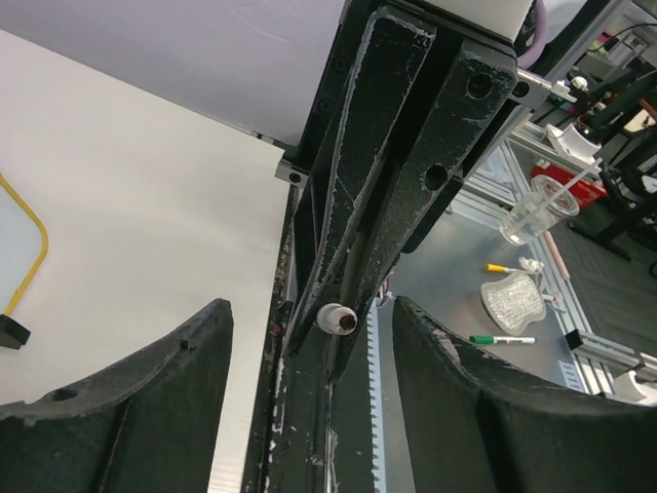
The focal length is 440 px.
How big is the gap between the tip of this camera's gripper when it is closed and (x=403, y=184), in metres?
0.052

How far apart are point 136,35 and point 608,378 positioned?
3.112 feet

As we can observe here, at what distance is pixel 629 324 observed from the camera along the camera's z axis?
8.678ft

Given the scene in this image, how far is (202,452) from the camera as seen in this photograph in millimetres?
106

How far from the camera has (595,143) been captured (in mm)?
1347

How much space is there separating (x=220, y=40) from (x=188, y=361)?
2.310 ft

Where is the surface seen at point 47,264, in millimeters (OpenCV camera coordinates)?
(-280, 18, 430)

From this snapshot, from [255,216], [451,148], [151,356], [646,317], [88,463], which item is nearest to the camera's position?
[88,463]

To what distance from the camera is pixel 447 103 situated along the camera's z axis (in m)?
0.146

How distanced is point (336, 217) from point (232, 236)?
432 millimetres

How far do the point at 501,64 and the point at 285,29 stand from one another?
24.08 inches

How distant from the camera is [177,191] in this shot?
573 mm

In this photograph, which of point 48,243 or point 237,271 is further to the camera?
point 237,271

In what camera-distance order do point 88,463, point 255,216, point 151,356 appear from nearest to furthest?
point 88,463
point 151,356
point 255,216

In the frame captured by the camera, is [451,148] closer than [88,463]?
No

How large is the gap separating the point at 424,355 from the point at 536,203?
0.836m

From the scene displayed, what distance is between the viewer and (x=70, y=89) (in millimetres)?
598

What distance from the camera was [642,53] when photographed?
33.62 inches

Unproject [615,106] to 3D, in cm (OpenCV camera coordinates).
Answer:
(82.7, -40.4, 129.4)

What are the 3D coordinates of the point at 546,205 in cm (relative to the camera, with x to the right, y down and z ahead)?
(40.4, -7.5, 83.1)

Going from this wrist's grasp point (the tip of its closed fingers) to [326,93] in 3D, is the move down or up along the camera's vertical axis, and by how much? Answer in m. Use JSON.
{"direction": "up", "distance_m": 0.079}

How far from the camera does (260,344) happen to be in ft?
1.602

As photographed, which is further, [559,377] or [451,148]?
[559,377]

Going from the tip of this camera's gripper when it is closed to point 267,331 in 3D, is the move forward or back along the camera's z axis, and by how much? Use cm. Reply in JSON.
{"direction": "forward", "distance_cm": 35.4}

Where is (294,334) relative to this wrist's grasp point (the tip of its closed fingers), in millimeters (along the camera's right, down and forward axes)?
(-6, 13, 12)

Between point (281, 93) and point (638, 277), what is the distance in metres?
3.330

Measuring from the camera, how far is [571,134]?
129.5cm
